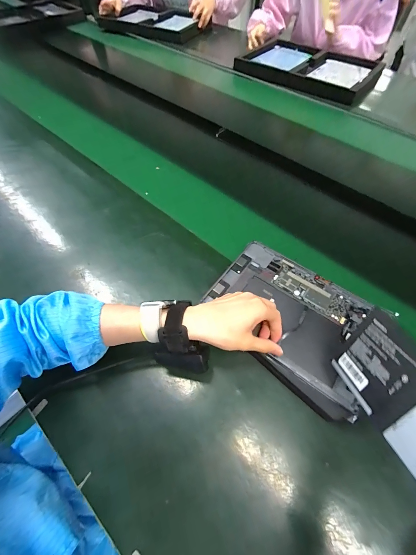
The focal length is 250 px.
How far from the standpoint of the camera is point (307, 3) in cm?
112.6

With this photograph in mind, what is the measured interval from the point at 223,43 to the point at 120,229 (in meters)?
1.275

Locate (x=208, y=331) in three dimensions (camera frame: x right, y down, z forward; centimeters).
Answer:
(-0.1, 6.5, 29.3)

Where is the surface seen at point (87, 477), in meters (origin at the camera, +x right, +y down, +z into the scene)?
(-0.156, 0.260, 0.307)

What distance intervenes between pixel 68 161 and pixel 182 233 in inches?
16.14

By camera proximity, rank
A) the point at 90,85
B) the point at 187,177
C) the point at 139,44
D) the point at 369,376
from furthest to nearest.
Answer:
the point at 139,44, the point at 90,85, the point at 187,177, the point at 369,376

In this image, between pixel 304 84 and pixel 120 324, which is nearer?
pixel 120 324

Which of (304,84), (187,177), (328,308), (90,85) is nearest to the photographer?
(328,308)

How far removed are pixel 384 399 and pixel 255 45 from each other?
1.295 m

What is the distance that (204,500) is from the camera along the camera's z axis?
0.297 m

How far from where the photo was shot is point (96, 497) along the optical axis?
0.967ft

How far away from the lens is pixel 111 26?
1260 millimetres

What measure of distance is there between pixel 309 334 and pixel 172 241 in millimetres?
304

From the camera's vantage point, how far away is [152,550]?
274 millimetres

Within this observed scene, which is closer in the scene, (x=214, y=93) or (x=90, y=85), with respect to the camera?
(x=214, y=93)

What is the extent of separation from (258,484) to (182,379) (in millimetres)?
159

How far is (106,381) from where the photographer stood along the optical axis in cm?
37.2

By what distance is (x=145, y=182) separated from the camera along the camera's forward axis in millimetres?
654

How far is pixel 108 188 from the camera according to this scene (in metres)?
0.594

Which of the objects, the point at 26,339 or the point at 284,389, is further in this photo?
the point at 284,389

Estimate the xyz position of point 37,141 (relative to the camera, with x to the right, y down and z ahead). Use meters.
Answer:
(-0.488, -0.386, 0.714)

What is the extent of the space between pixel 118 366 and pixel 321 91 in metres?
1.032

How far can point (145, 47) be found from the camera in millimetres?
1183
